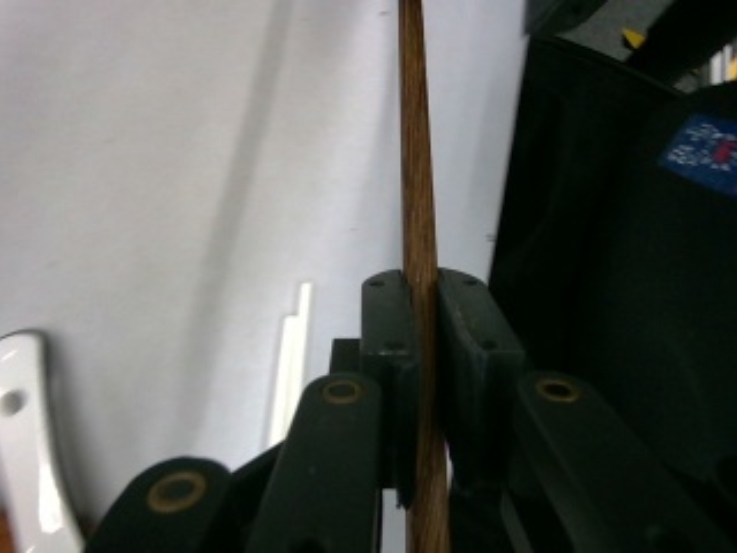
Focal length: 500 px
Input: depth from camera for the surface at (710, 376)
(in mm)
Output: approx. 211 mm
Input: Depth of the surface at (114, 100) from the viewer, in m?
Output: approx. 0.165 m
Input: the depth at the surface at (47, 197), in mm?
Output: approx. 156 mm
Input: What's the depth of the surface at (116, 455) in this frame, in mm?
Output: approx. 151 mm
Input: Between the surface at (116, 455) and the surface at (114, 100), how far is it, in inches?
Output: approx. 4.4 in
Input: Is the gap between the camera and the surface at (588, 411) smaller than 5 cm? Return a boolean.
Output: false
